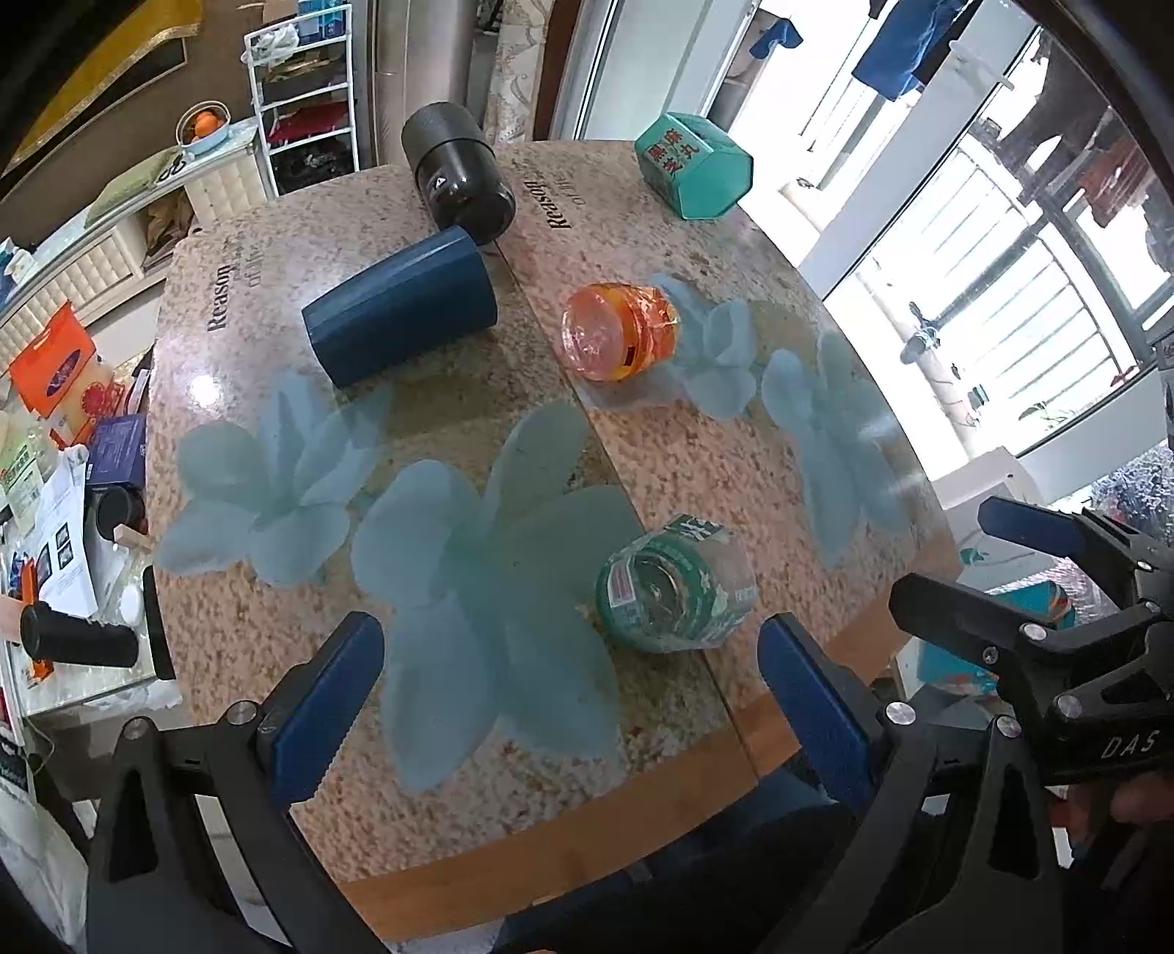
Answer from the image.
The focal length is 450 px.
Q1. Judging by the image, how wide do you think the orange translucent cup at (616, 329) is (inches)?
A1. Approx. 3.1 inches.

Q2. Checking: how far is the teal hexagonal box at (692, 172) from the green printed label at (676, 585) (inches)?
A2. Approx. 15.0 inches.

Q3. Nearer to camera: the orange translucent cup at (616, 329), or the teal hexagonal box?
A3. The orange translucent cup.

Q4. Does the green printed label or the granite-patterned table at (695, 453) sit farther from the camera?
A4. The granite-patterned table.

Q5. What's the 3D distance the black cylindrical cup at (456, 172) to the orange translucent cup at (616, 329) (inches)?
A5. Approx. 7.6 inches.

